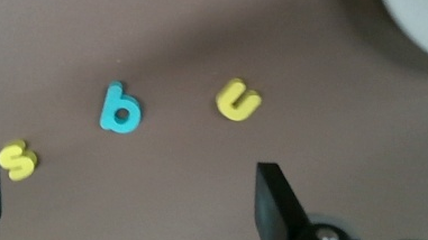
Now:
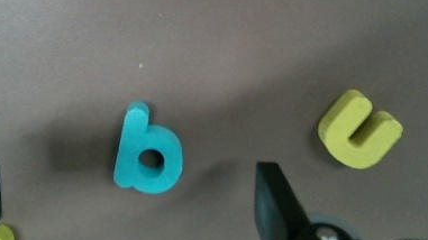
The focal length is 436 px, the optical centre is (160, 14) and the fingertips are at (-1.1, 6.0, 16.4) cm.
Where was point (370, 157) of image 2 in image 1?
[242, 115]
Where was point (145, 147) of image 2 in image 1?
[119, 107]
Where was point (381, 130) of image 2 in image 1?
[249, 100]
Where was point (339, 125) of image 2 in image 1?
[227, 97]
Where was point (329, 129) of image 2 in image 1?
[221, 99]
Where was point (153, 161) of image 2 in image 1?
[123, 114]
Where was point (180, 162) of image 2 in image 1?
[139, 116]
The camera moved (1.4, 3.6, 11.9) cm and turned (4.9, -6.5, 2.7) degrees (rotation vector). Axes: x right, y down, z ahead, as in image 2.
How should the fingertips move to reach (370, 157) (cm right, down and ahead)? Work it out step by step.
Match in image 1: (242, 115)
Lens distortion: small
Without the rotation = (242, 115) rotated by (-4.9, 6.5, -2.7) degrees = (303, 153)
Shift in x = 303 - 370 = -67 px
Pixels from centre = 303 - 160 = 143 px
Depth = (focal length × move right - pixels from centre × move ahead) / shift = (436 × 1.4 - 143 × 11.9) / (-67) = (610.4 - 1701.7) / (-67) = -1091.3 / (-67) = 16.3 cm
Right of the camera = (x - centre x) × depth / focal length = (370 - 160) × 16.3 / 436 = 7.9 cm
Down from the camera = (y - centre y) × depth / focal length = (157 - 14) × 16.3 / 436 = 5.3 cm
From the fingertips = (right, down, depth) - fingertips = (7.9, 5.3, 16.3) - (-1.1, 6.0, 16.4) = (9.0, -0.7, -0.1) cm
Between the fingers? no
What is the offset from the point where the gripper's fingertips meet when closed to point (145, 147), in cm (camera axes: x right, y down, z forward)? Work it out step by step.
Match in image 1: (119, 107)
Lens distortion: small
Without the rotation = (119, 107) rotated by (-4.9, 6.5, -2.7) degrees = (174, 147)
Shift in x = 174 - 145 = 29 px
Pixels from centre = 174 - 160 = 14 px
Depth = (focal length × move right - pixels from centre × move ahead) / shift = (436 × 1.4 - 14 × 11.9) / 29 = (610.4 - 166.6) / 29 = 443.8 / 29 = 15.3 cm
Right of the camera = (x - centre x) × depth / focal length = (145 - 160) × 15.3 / 436 = -0.5 cm
Down from the camera = (y - centre y) × depth / focal length = (147 - 14) × 15.3 / 436 = 4.7 cm
From the fingertips = (right, down, depth) - fingertips = (-0.5, 4.7, 15.3) - (-1.1, 6.0, 16.4) = (0.6, -1.3, -1.1) cm
Between the fingers? maybe
